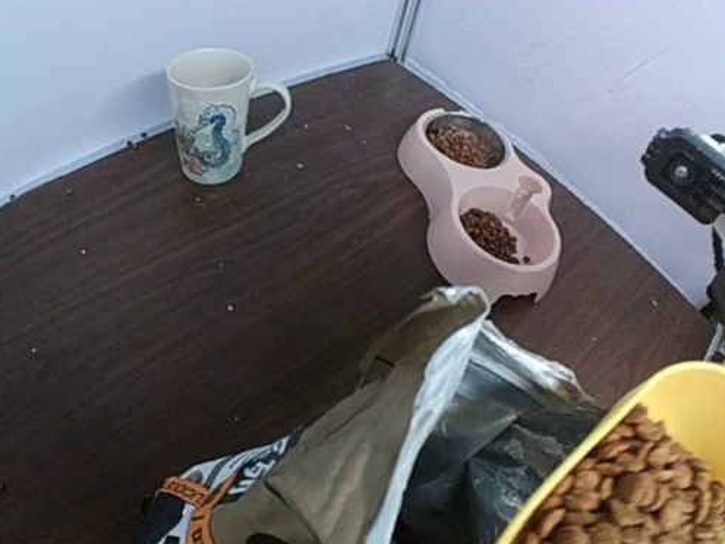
[INFO] range offset the spot at 243,359 behind the spot at 356,490: 35.1 cm.
[INFO] distance between the spot at 485,213 and the spot at 243,359: 33.8 cm.
[INFO] camera range to the spot at 257,159: 60.1 cm.
